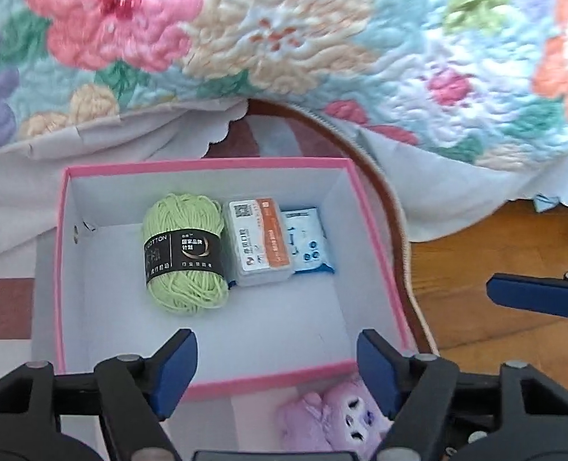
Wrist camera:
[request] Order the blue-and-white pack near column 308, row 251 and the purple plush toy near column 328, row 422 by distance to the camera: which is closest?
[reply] purple plush toy
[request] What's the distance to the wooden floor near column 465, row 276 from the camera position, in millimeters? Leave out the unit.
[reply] 532
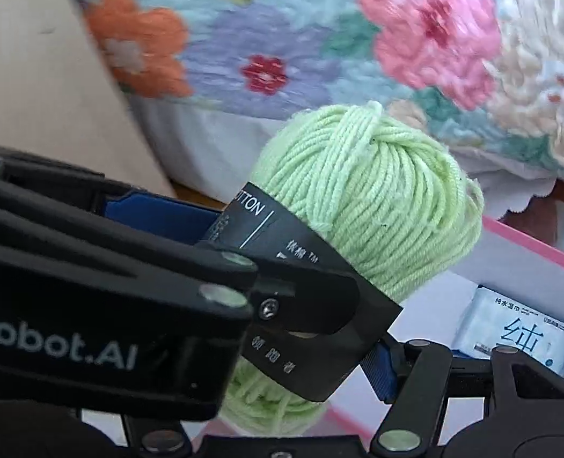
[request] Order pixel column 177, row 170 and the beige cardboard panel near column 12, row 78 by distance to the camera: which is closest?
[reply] beige cardboard panel near column 12, row 78
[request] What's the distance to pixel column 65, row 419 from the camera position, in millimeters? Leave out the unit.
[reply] 56
